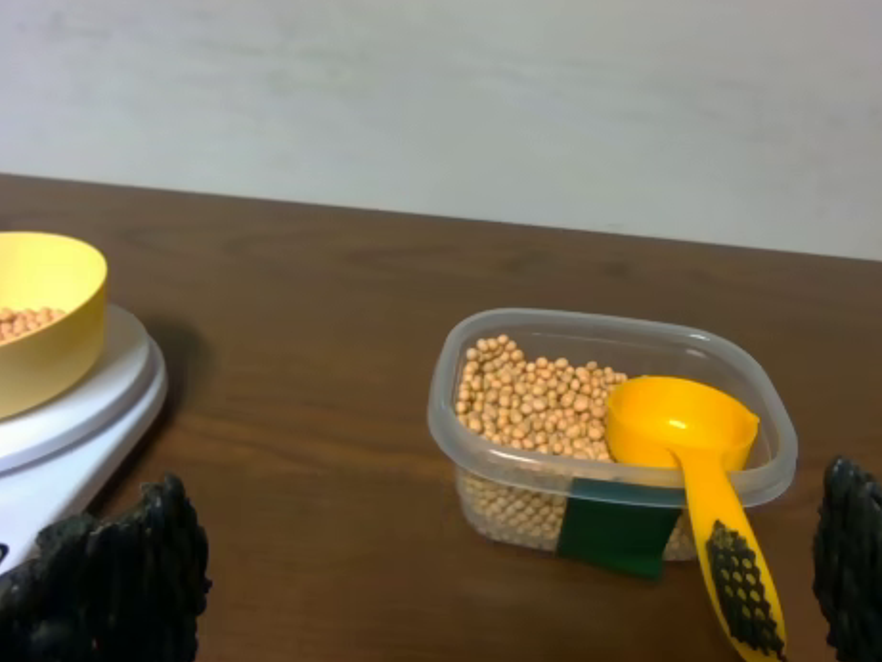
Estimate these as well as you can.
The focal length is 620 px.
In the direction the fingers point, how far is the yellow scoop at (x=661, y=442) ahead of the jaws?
14.4 centimeters
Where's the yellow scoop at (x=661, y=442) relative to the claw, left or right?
Right
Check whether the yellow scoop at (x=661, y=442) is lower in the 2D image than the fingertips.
No
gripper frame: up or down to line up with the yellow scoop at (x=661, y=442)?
Down
